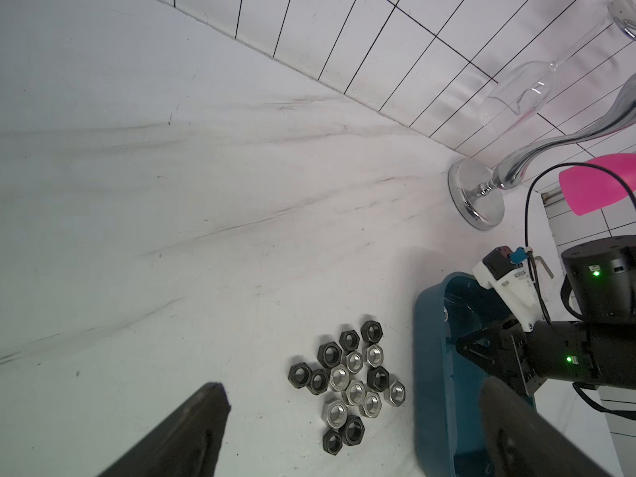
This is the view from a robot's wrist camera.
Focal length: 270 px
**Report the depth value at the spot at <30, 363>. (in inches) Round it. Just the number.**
8

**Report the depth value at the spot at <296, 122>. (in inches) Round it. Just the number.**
16

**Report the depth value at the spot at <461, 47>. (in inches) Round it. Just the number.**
16

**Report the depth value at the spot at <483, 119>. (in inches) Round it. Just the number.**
20

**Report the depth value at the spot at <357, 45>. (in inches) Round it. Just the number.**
16

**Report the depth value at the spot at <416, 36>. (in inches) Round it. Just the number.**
15

